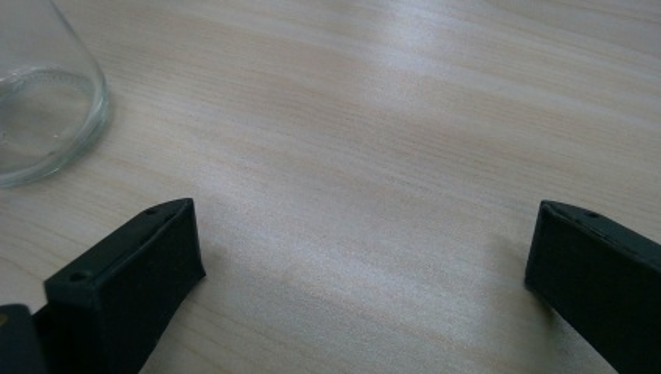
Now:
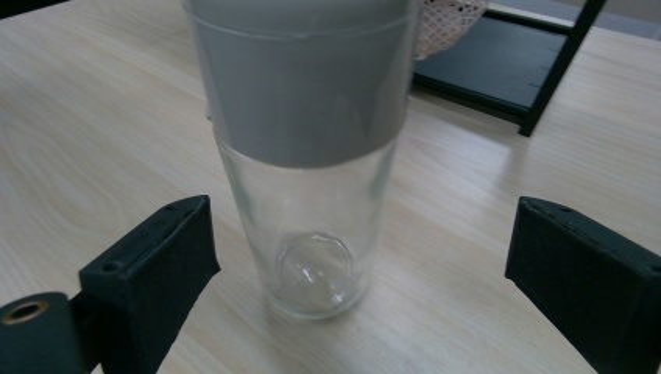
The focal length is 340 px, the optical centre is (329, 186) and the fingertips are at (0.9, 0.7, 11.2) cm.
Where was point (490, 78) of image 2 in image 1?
out of view
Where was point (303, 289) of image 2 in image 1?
[4, 152]
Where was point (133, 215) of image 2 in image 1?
out of view
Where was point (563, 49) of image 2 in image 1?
out of view
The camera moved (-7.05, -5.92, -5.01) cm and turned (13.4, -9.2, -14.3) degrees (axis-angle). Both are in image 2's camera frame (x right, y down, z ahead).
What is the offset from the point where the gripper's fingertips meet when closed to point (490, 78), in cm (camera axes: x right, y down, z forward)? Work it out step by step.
Match in image 1: out of view, so can't triangulate
Estimated depth ≈ 31.5 cm
Right of the camera = (x − centre x) × depth / focal length = (490 − 329) × 31.5 / 340 = 14.9 cm
Down from the camera = (y − centre y) × depth / focal length = (78 − 186) × 31.5 / 340 = -10.0 cm
Offset = (right, down, depth) − fingertips = (14.9, -10.0, 31.5) − (0.9, 0.7, 11.2) = (14.0, -10.7, 20.3) cm
Is that point where the fingertips would close? no
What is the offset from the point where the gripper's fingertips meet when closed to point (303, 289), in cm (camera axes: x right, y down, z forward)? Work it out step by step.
Match in image 1: (4, 152)
Lens distortion: small
With the camera's turn undone = (4, 152) rotated by (-13.4, 9.2, 14.3) degrees = (106, 168)
Parallax in x = 106 − 303 = -197 px
Pixels from centre = 106 − 329 = -223 px
Depth = (focal length × move right − pixels from centre × move ahead) / parallax = (340 × (-7.05) − (-223) × (-5.01)) / (-197) = (-2397 − 1117.23) / (-197) = -3514.23 / (-197) = 17.8 cm
Right of the camera = (x − centre x) × depth / focal length = (303 − 329) × 17.8 / 340 = -1.4 cm
Down from the camera = (y − centre y) × depth / focal length = (289 − 186) × 17.8 / 340 = 5.4 cm
Offset = (right, down, depth) − fingertips = (-1.4, 5.4, 17.8) − (0.9, 0.7, 11.2) = (-2.3, 4.7, 6.6) cm
Is that point where the fingertips would close? no
